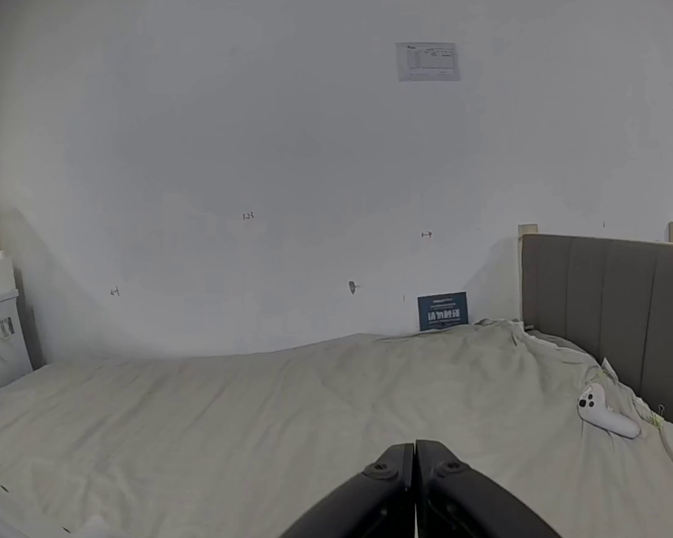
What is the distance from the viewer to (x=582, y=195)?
1.10m

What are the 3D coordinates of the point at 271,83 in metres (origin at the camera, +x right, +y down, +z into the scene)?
(-0.258, -0.658, 1.156)

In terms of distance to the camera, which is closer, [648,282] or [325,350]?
[648,282]

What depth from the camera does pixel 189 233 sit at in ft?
4.05

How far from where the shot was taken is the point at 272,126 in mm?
1174

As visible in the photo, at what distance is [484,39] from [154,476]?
1606mm

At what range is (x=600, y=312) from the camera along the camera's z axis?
0.59m

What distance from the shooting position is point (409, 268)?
3.906 feet

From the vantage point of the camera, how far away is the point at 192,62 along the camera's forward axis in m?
1.16

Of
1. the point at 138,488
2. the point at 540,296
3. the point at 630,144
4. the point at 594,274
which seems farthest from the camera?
the point at 630,144

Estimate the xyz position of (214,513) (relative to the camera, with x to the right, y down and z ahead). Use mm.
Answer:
(-201, 347, 423)

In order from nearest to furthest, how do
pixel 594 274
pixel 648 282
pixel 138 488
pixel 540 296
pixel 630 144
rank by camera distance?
pixel 648 282
pixel 138 488
pixel 594 274
pixel 540 296
pixel 630 144

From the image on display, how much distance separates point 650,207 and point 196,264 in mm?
1852

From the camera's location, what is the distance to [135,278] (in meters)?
1.28

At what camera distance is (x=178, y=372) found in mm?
1041

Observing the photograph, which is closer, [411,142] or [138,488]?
[138,488]

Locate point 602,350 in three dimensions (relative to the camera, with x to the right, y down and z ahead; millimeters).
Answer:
(551, 171, 574)

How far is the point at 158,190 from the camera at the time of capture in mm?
1229

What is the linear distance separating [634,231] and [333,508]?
1.60m

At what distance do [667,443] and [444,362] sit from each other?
562 millimetres

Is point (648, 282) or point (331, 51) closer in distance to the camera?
point (648, 282)

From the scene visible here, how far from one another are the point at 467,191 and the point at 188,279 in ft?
3.46

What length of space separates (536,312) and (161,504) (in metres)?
1.04
